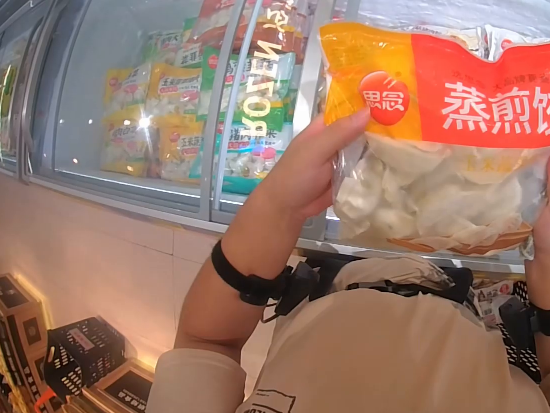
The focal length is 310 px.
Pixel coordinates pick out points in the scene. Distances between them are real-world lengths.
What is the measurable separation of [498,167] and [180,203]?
52.7cm

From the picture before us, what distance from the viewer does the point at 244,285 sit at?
1.051ft

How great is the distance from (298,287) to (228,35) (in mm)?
436

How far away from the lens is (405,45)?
202mm

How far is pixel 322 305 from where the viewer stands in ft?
1.064

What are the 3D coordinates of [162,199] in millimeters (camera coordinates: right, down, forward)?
(-231, -12, 600)

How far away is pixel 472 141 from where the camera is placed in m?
0.181

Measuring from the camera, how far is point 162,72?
0.823 metres

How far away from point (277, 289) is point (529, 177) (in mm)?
280

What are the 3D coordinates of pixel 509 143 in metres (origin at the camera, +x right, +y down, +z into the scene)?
(0.163, -0.046, 0.170)

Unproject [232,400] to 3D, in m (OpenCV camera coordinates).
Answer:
(-0.052, 0.174, 0.244)

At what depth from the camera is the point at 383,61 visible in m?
0.210

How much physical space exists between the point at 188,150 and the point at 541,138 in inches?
36.05

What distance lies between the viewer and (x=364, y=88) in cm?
22.1

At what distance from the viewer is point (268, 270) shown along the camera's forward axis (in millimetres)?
314

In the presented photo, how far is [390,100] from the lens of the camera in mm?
209
